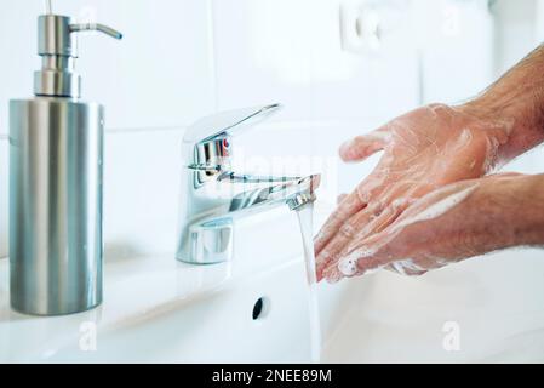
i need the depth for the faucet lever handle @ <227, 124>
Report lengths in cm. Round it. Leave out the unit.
66
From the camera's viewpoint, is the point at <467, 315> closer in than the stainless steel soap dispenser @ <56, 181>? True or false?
False
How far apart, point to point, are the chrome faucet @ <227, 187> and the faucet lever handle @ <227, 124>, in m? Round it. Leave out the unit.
0.07
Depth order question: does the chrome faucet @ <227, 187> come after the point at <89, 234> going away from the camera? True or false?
True
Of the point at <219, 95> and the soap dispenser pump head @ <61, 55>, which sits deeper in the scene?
point at <219, 95>
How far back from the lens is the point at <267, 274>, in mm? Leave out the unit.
728
